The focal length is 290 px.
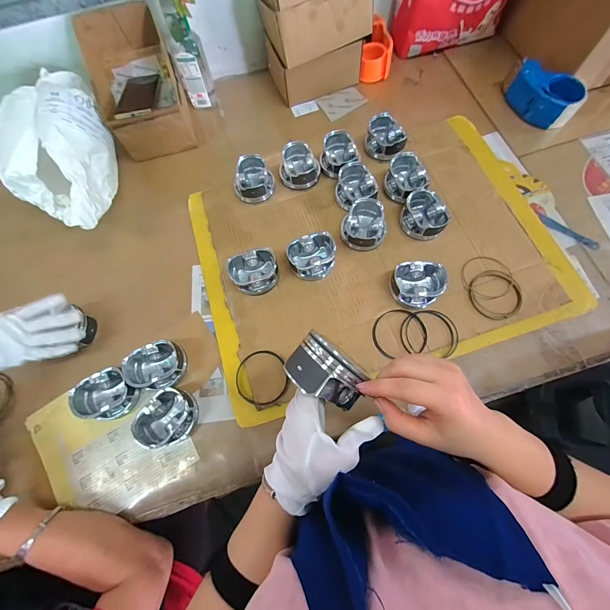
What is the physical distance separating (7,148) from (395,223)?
0.695 meters

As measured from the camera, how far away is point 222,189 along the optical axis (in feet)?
2.039

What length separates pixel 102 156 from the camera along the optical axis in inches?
21.40

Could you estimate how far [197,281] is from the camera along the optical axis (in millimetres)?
557

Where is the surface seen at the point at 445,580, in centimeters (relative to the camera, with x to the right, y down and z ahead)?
(8.4, 16.5, 17.2)

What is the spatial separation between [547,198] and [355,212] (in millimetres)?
383

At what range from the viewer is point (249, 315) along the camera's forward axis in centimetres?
52.1

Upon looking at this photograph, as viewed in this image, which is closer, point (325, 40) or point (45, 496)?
point (45, 496)

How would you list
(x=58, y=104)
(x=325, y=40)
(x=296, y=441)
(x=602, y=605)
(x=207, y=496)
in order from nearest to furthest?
(x=602, y=605) < (x=296, y=441) < (x=207, y=496) < (x=58, y=104) < (x=325, y=40)

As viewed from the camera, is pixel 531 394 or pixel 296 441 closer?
pixel 296 441

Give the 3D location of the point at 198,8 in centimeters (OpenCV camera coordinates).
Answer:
(-22.1, -62.0, 59.7)

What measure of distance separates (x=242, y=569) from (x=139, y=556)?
253 millimetres

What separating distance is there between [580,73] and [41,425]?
1.219 metres

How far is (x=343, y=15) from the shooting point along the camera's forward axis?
54.9cm

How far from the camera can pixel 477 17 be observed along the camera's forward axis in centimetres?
62.7

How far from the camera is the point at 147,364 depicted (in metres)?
0.499

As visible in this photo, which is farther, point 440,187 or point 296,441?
point 440,187

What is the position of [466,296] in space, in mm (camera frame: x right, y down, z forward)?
(289, -15, 512)

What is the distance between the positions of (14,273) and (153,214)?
0.915 ft

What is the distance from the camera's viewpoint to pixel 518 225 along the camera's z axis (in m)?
0.548

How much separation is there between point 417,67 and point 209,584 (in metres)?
1.004

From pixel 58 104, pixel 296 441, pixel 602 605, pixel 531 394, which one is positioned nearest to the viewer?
pixel 602 605

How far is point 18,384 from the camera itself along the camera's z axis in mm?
494
